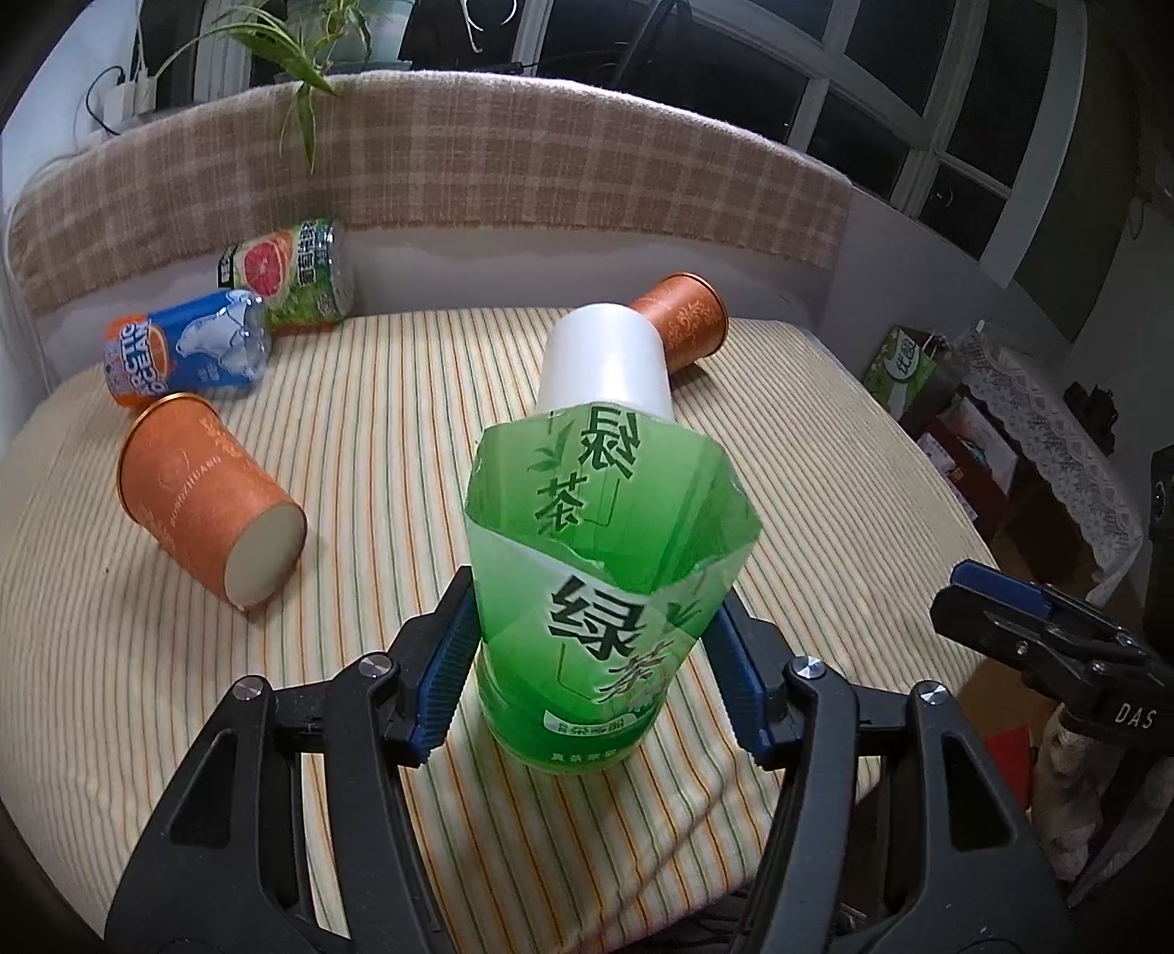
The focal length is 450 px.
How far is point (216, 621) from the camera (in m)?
0.14
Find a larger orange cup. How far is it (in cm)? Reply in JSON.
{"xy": [205, 531], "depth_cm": 12.0}
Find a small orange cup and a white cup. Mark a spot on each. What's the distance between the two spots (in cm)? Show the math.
Small orange cup: pixel (687, 310), depth ≈ 29.8 cm
White cup: pixel (605, 352), depth ≈ 21.5 cm
Gap in the image plane ≈ 8.1 cm
Depth gap = 29.8 - 21.5 = 8.3 cm
Distance = √(gap in the image plane² + depth gap²) = √(8.1² + 8.3²) = 11.6 cm
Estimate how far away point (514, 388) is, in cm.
28.8
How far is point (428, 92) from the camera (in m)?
0.23
